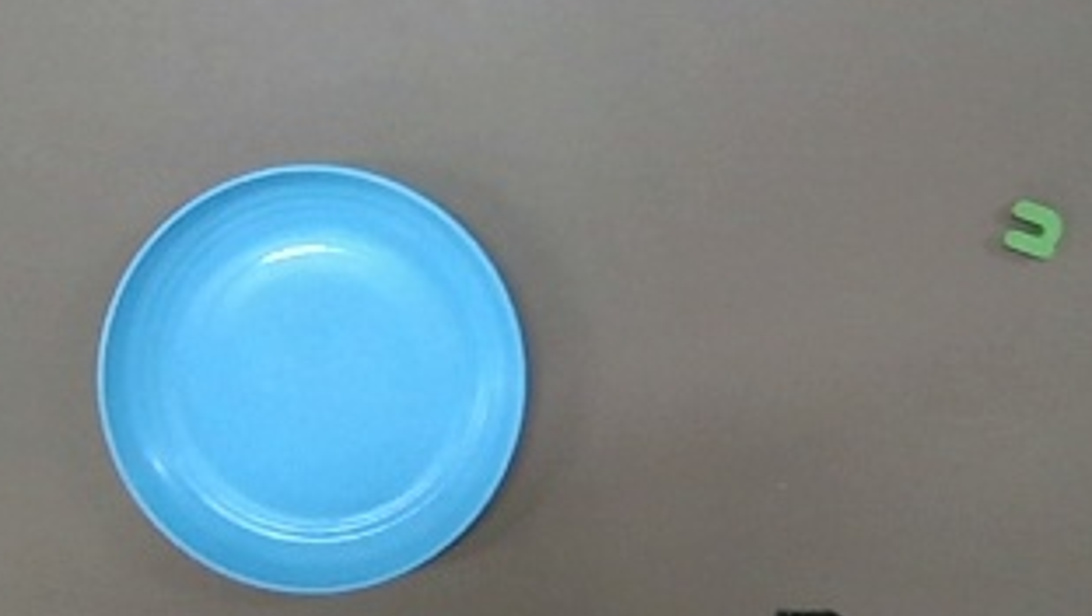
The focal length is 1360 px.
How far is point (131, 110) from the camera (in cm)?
65.0
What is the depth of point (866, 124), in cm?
64.3
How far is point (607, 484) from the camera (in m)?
0.65
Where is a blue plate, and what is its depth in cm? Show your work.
Location: (316, 383)
Endpoints: (311, 166), (311, 593)
Size in pixels = 593 - 166 = 427 px
Physical size: about 19.8 cm
Distance from the camera = focal length * physical size / size in pixels = 1360 * 19.8 / 427 = 63.1 cm
